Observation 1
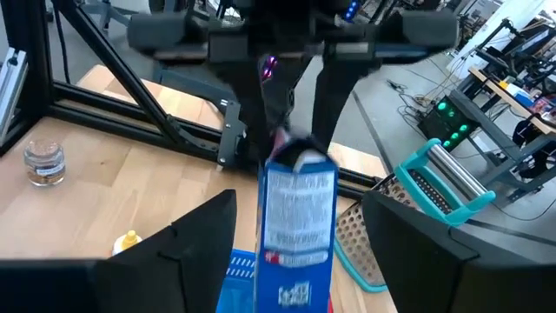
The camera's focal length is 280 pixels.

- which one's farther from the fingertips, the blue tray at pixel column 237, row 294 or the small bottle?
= blue tray
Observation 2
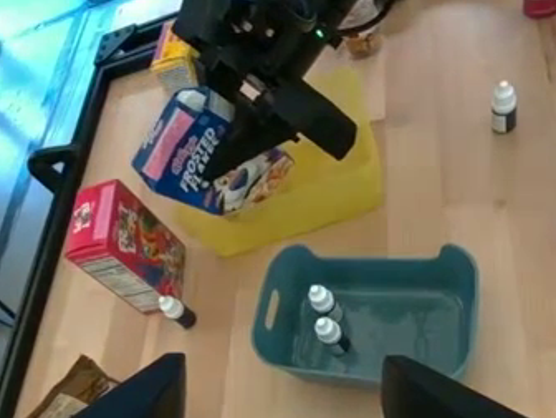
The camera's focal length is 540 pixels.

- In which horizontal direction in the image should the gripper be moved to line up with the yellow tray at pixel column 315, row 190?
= right
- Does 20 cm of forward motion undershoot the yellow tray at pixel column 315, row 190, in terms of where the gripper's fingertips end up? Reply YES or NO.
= YES
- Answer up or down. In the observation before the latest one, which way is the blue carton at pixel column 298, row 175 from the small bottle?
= up
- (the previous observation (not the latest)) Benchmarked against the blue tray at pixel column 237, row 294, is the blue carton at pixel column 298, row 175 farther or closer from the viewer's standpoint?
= closer
